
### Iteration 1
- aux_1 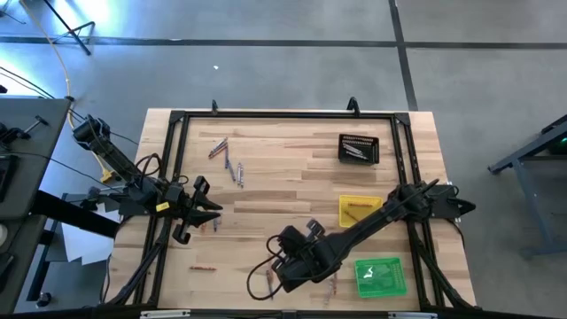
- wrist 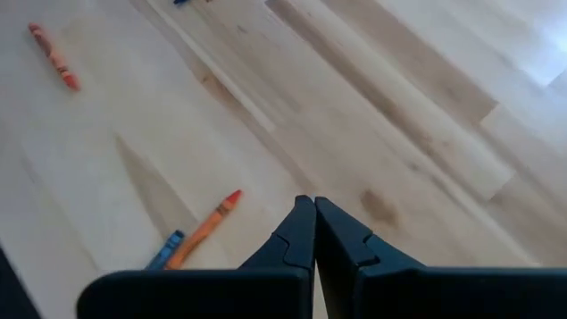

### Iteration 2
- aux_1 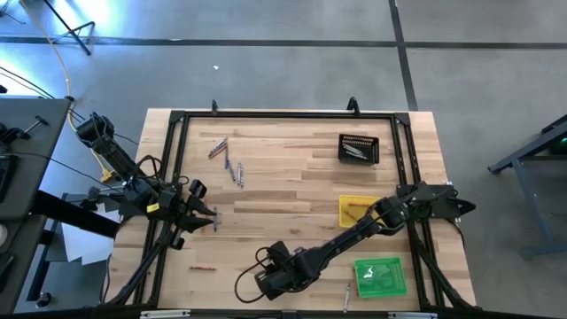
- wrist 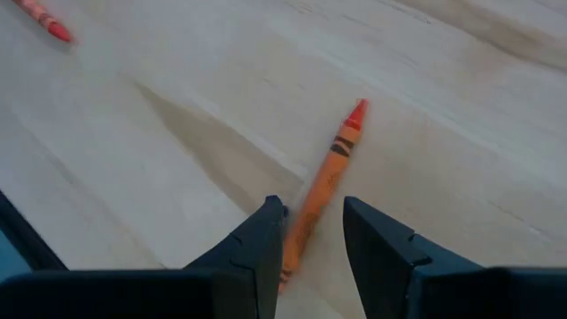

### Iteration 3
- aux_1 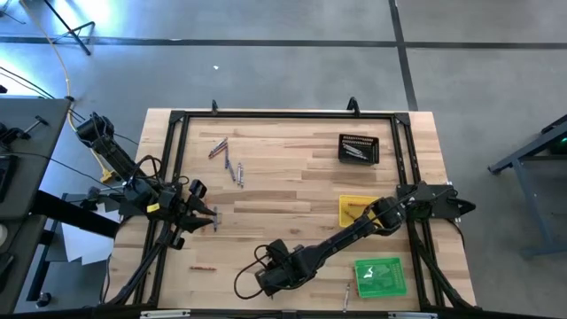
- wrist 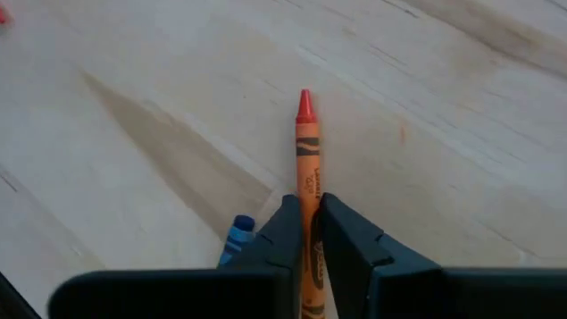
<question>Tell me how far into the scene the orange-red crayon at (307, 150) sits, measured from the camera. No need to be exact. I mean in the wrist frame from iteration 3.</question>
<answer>Approximately 9 centimetres</answer>
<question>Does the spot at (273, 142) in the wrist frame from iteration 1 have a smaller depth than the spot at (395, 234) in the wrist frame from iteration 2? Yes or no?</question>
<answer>No</answer>
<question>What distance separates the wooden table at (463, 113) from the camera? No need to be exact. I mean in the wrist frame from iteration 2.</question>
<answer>Approximately 11 centimetres</answer>
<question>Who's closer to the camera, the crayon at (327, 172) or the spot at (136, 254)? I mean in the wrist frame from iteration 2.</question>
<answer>The crayon at (327, 172)</answer>
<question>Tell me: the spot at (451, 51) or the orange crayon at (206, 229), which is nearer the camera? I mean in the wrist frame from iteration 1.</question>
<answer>The orange crayon at (206, 229)</answer>
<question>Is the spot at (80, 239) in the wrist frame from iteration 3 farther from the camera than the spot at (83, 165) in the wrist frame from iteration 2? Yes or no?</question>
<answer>No</answer>
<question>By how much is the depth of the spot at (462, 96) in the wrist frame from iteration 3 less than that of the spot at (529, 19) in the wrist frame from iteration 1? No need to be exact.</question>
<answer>20 centimetres</answer>
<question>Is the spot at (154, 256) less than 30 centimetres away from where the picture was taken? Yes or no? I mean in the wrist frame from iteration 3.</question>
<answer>Yes</answer>
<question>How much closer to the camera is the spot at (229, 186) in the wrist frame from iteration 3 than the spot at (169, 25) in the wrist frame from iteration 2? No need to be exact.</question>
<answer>6 centimetres</answer>
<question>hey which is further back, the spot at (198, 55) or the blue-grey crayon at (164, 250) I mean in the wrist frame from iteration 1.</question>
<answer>The spot at (198, 55)</answer>
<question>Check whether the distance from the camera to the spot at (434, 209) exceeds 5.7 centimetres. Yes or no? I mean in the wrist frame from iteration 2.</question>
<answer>Yes</answer>
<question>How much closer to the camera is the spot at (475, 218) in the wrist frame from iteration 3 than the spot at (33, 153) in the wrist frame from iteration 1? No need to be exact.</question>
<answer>18 centimetres</answer>
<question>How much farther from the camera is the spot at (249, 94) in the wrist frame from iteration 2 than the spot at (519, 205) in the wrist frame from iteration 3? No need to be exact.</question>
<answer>6 centimetres</answer>
